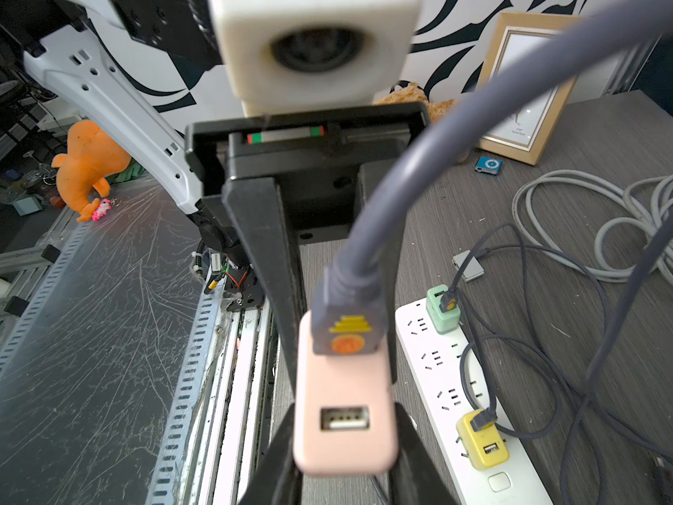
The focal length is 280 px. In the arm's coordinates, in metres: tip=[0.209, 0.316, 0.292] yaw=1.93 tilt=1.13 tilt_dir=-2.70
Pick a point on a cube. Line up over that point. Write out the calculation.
Cube: pixel (344, 417)
Going straight down, the gripper lands at: (350, 416)
Gap right in the picture ≈ 0.004 m
Gap up in the picture ≈ -0.005 m
Picture right, in the arm's axes = (cos(yaw), sin(yaw)) = (cos(1.93), sin(1.93)) = (-0.352, 0.936)
Picture up, in the arm's axes = (-sin(yaw), cos(yaw)) = (-0.936, -0.352)
Move = gap right × picture right + gap up × picture up = 0.004 × (-0.352, 0.936) + (-0.005) × (-0.936, -0.352) = (0.003, 0.006) m
Goal = tip + move = (0.209, 0.316) + (0.003, 0.006) = (0.212, 0.322) m
Distance to move = √(0.003² + 0.006²) = 0.007 m
Lined up before moving (within 0.02 m)? 0.007 < 0.02, so yes
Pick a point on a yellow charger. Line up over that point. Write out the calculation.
Yellow charger: pixel (483, 441)
Going straight down, the gripper lands at: (350, 416)
Gap right in the picture ≈ 0.085 m
Gap up in the picture ≈ 0.015 m (measured in the arm's xy plane; from this camera angle, the point appears below the landing spot)
Picture right, in the arm's axes = (cos(yaw), sin(yaw)) = (cos(1.93), sin(1.93)) = (-0.352, 0.936)
Picture up, in the arm's axes = (-sin(yaw), cos(yaw)) = (-0.936, -0.352)
Move = gap right × picture right + gap up × picture up = 0.085 × (-0.352, 0.936) + 0.015 × (-0.936, -0.352) = (-0.044, 0.074) m
Goal = tip + move = (0.209, 0.316) + (-0.044, 0.074) = (0.165, 0.390) m
Distance to move = √((-0.044)² + 0.074²) = 0.086 m
Lined up before moving (within 0.02 m)? 0.086 ≥ 0.02, so no
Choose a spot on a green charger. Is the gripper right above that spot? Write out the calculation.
Green charger: pixel (438, 316)
Going straight down, the gripper lands at: (350, 416)
Gap right in the picture ≈ 0.067 m
Gap up in the picture ≈ 0.130 m
Picture right, in the arm's axes = (cos(yaw), sin(yaw)) = (cos(1.93), sin(1.93)) = (-0.352, 0.936)
Picture up, in the arm's axes = (-sin(yaw), cos(yaw)) = (-0.936, -0.352)
Move = gap right × picture right + gap up × picture up = 0.067 × (-0.352, 0.936) + 0.130 × (-0.936, -0.352) = (-0.145, 0.017) m
Goal = tip + move = (0.209, 0.316) + (-0.145, 0.017) = (0.064, 0.333) m
Distance to move = √((-0.145)² + 0.017²) = 0.146 m
Lined up (within 0.02 m)? 0.146 ≥ 0.02, so no
